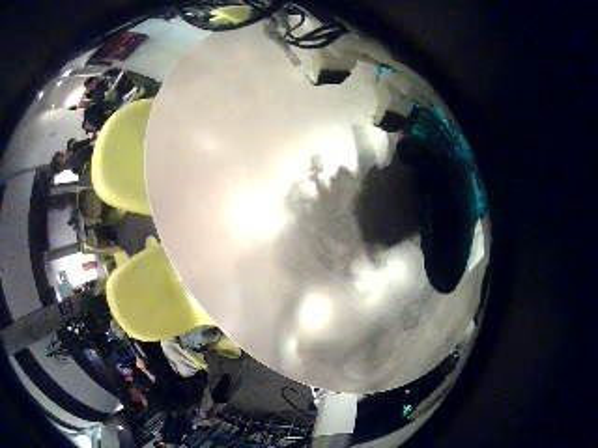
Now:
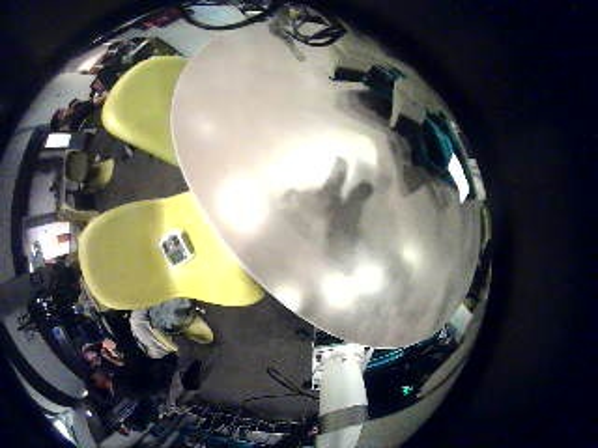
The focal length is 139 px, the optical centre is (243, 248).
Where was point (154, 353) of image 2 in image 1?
[184, 371]
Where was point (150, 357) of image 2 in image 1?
[180, 375]
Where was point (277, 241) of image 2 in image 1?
[252, 329]
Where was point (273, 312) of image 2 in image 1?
hidden
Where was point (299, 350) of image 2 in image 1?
hidden
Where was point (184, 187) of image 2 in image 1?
hidden
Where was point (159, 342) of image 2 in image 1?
[189, 361]
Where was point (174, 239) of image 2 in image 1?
hidden
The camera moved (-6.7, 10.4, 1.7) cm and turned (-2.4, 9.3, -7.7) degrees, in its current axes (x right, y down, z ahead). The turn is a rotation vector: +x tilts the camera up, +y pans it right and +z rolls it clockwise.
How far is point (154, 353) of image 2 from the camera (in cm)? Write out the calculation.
Match in image 1: (184, 371)
Lens distortion: too large to triangulate
Depth: about 77.7 cm
